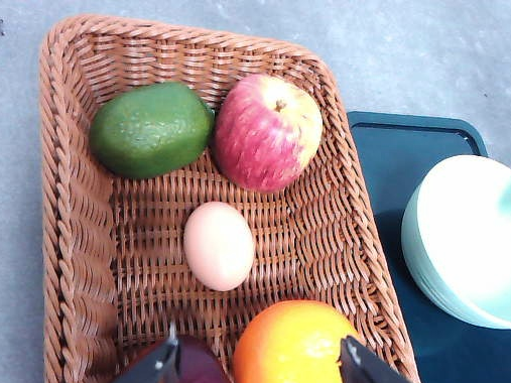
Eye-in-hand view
**Question:** Measure the straight-line distance from the basket seen at <79, 253> to the egg seen at <219, 245>.
**Answer:** ~3.1 inches

**Question:** I'm about to grab the egg seen at <219, 245>. How wide is it?
**Answer:** ~1.7 inches

**Question:** Which lies at a shorter distance from the camera: the basket seen at <79, 253> or the egg seen at <219, 245>?
**Answer:** The basket

